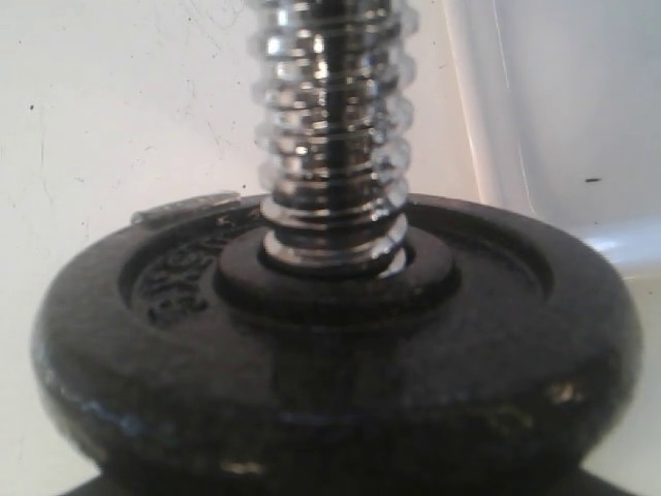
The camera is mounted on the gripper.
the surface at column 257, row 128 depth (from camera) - 18.4 cm
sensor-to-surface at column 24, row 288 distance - 20.5 cm
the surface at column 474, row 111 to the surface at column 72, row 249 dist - 16.0 cm
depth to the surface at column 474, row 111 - 18.2 cm
